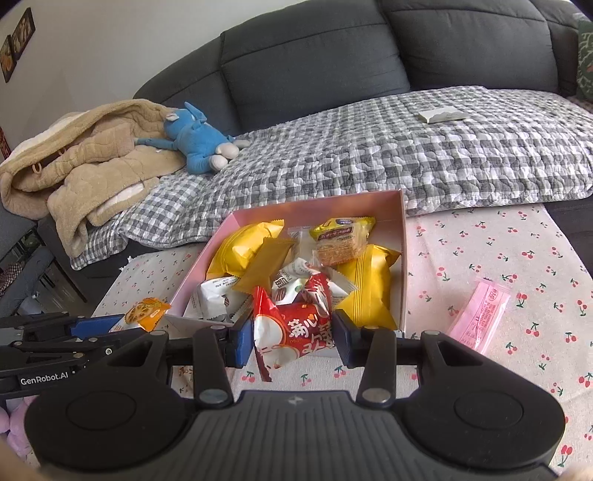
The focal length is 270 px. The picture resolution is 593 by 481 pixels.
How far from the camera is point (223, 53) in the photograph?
0.777 metres

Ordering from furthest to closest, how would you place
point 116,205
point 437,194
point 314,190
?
point 116,205 > point 314,190 > point 437,194

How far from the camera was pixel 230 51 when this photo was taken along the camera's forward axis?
0.757 m

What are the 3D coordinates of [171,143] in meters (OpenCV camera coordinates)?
(-0.396, -0.350, 0.779)

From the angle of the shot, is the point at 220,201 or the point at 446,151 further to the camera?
the point at 220,201

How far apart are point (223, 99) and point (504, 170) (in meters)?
0.862

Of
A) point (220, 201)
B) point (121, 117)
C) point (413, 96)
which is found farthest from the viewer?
point (121, 117)

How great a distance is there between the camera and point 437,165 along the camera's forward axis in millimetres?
315

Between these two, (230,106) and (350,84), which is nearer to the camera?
(350,84)

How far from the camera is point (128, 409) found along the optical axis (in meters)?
0.045

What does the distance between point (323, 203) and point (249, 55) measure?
720 millimetres

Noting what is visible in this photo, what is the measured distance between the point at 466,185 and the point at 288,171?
273mm

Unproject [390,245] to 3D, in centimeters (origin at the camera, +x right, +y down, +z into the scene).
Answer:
(11.1, -0.7, 30.2)

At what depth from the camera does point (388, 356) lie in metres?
0.074

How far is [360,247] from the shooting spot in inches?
9.45

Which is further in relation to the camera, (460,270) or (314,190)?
(314,190)

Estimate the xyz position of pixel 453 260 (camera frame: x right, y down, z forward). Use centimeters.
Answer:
(16.9, 0.9, 25.9)

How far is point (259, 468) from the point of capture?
0.116 ft

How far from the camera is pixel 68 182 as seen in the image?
25.86 inches

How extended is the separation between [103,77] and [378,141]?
61.85 inches

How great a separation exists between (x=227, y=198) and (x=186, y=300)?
0.216 meters

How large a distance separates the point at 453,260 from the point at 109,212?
797 millimetres

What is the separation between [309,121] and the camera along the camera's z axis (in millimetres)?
693
